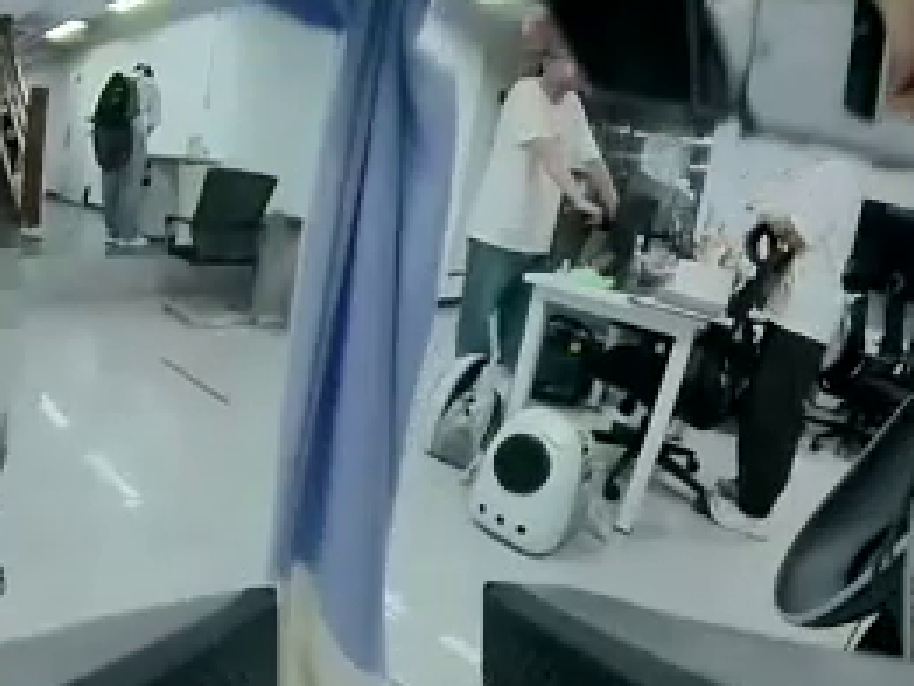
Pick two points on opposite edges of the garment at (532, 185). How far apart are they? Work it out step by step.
True span ≈ 70.8 cm
Edge pixels: (512, 248), (563, 95)
Span in the image = √((563 − 512)² + (248 − 95)²) = 161 px
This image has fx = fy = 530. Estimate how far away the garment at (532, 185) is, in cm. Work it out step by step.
Depth = focal length × true span / span in the image = 530 × 70.8 / 161 = 233.1 cm
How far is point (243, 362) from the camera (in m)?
2.707
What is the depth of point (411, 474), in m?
1.860
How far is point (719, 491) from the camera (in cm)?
183.7
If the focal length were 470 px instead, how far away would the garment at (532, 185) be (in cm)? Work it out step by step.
Depth = focal length × true span / span in the image = 470 × 70.8 / 161 = 206.7 cm
